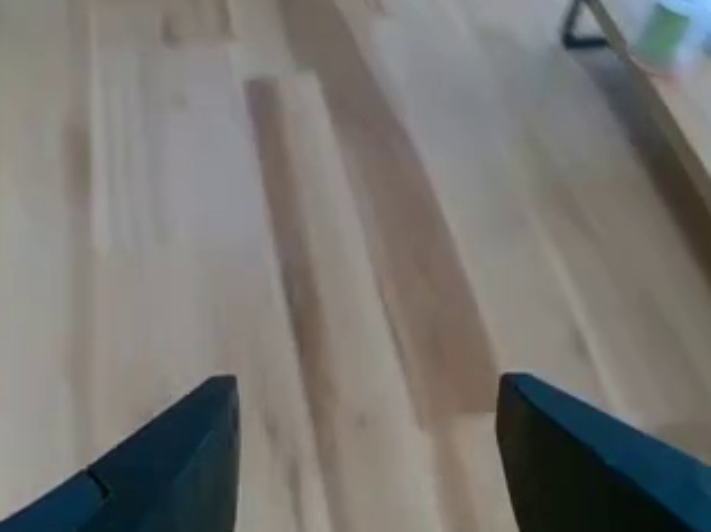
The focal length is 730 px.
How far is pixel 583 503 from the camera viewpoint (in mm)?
80

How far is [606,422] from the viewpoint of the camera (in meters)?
0.088

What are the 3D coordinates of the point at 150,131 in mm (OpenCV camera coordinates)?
(-115, -75, 401)

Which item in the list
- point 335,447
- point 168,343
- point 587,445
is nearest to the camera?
point 587,445

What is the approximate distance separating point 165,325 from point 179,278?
0.027m

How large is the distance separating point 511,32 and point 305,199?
19.7 centimetres

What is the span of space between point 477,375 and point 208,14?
0.959 ft

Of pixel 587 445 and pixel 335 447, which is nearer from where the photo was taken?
pixel 587 445

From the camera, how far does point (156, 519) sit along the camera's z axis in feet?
0.207

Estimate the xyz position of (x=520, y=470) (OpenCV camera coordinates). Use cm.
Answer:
(2.1, 2.7, 9.7)

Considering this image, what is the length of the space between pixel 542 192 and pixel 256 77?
7.05 inches

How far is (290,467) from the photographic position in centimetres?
29.5

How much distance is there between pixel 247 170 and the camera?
1.279ft

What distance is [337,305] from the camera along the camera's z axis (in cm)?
34.4

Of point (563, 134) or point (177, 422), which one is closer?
point (177, 422)

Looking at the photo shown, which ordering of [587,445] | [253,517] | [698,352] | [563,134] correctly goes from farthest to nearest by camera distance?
[563,134]
[698,352]
[253,517]
[587,445]

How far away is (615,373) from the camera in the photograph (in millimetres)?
336

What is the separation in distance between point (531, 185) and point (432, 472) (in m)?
0.174

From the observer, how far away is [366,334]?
336 mm

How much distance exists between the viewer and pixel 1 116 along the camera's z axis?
399 millimetres

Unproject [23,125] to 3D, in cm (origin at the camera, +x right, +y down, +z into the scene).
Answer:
(-18.5, -7.9, 39.7)

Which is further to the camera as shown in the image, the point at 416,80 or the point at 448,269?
the point at 416,80

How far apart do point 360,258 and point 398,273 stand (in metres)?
0.020
